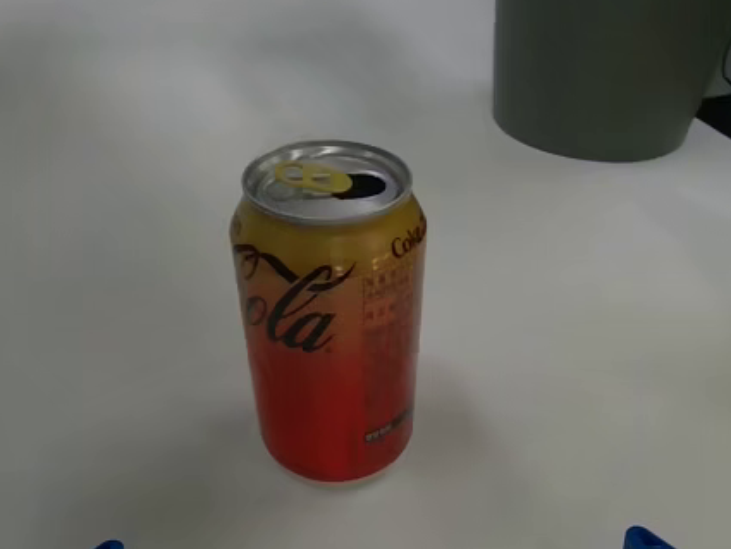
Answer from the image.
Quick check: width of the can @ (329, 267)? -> 61 mm
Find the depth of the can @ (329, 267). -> 200 mm
